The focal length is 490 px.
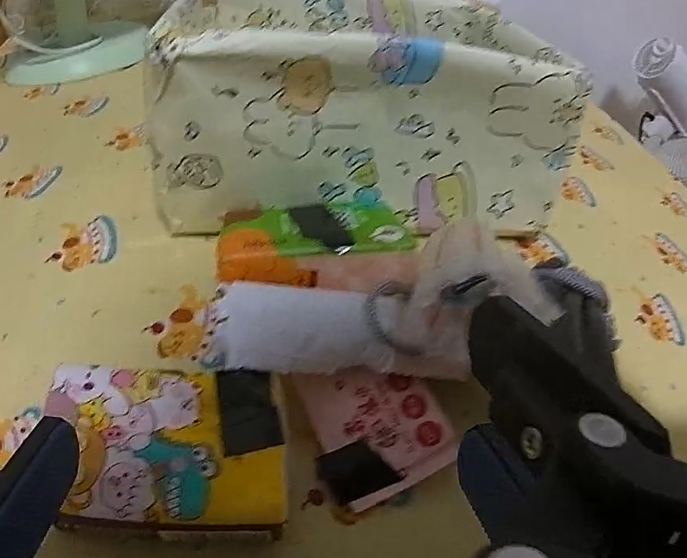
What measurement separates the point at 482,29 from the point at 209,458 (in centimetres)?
29.5

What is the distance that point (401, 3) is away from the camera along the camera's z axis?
287 mm

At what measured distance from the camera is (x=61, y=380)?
0.417ft

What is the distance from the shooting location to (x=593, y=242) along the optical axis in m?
0.263

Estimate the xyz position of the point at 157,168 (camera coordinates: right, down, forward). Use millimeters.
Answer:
(-79, -48, 194)

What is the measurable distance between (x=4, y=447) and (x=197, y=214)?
0.425 ft

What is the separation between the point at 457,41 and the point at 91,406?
0.316 metres

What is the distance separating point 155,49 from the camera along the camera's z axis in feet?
0.503

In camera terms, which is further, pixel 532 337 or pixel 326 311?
pixel 326 311

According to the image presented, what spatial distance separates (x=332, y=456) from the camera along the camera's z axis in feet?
0.474

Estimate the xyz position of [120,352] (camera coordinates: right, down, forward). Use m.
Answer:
(-0.084, 0.028, 0.169)

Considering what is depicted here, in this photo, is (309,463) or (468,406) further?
(468,406)

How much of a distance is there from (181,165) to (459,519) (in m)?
0.170

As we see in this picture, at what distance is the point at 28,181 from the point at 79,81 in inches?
7.18

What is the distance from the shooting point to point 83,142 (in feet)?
0.937

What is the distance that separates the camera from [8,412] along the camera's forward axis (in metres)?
0.140

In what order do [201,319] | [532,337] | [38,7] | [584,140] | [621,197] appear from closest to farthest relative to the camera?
[532,337]
[201,319]
[621,197]
[584,140]
[38,7]

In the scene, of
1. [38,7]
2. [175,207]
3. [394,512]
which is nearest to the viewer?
[394,512]

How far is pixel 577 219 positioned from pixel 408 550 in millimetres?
228

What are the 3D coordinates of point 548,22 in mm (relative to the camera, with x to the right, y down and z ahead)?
(354, -415, 668)

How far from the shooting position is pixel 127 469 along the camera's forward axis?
0.372 feet

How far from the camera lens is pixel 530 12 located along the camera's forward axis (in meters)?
0.653
